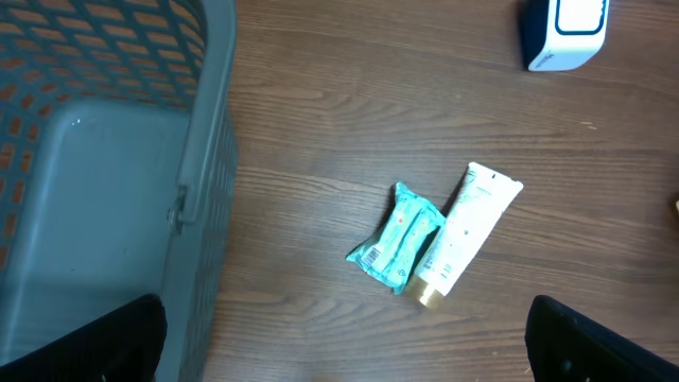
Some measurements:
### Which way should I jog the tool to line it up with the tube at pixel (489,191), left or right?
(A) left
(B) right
B

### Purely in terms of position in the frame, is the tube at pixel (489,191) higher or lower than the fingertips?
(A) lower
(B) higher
B

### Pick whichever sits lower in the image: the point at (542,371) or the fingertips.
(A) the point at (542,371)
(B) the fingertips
A

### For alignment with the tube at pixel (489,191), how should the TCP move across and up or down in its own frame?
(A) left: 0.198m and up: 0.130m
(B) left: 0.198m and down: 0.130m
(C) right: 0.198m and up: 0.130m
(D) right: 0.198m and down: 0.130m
D

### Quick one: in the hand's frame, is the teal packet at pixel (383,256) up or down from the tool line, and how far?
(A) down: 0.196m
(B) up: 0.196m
A

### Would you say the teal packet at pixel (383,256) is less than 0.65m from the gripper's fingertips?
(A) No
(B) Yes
B

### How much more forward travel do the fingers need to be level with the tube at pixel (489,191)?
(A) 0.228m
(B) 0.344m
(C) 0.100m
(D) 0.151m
B

